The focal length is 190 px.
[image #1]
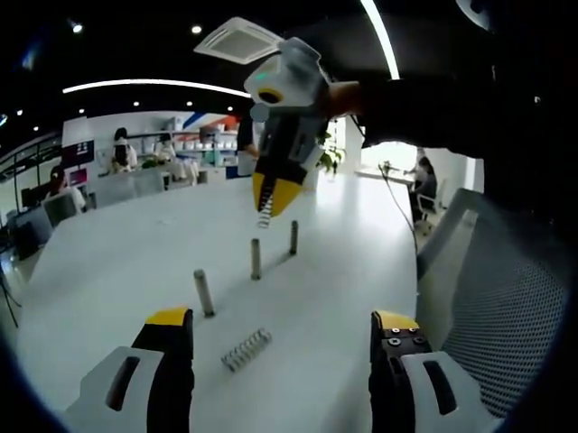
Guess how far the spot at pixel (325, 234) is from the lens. roughly 42.0 cm
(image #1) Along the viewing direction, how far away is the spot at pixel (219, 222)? roughly 48.3 cm
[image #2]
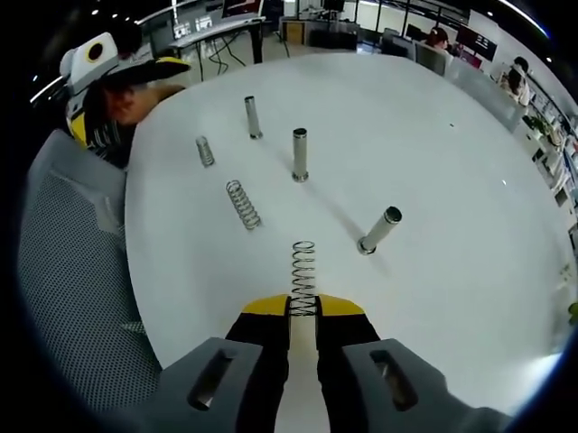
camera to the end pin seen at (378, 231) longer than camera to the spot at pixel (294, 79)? no
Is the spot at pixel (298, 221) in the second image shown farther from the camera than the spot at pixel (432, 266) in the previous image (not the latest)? no
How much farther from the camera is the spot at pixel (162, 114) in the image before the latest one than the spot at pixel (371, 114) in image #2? 315.3 cm
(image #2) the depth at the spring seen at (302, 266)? roughly 15.1 cm
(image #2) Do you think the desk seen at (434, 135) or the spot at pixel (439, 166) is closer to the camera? the spot at pixel (439, 166)
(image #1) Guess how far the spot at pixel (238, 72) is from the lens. roughly 291.3 cm
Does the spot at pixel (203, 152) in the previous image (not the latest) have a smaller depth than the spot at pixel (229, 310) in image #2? no
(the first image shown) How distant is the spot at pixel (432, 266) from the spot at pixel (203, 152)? roughly 479.3 cm
